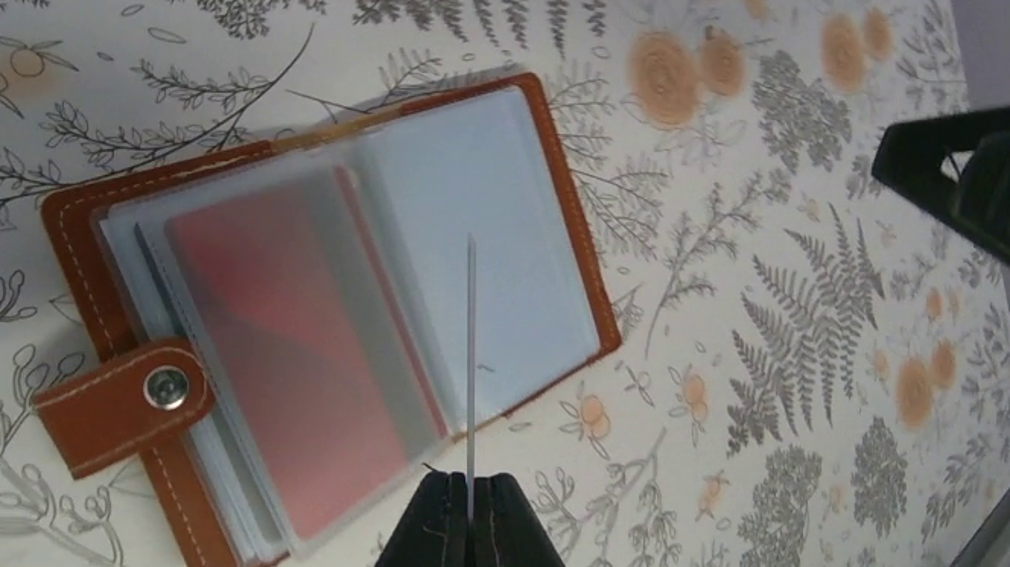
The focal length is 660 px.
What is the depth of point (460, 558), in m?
0.073
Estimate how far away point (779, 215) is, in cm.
31.0
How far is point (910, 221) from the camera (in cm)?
38.0
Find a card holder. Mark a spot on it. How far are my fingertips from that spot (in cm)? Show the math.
Where the fingertips would meet: pixel (471, 508), depth ~ 9.5 cm
Card holder: pixel (260, 257), depth ~ 16.5 cm
Ahead = object depth - fingertip depth = 16.5 - 9.5 = 7.0 cm
Right of the fingertips ~ -5.1 cm
Down from the fingertips ~ -3.8 cm
Distance = sqrt(ahead**2 + right**2 + down**2) = sqrt(7.0**2 + (-5.1)**2 + (-3.8)**2) = 9.5 cm
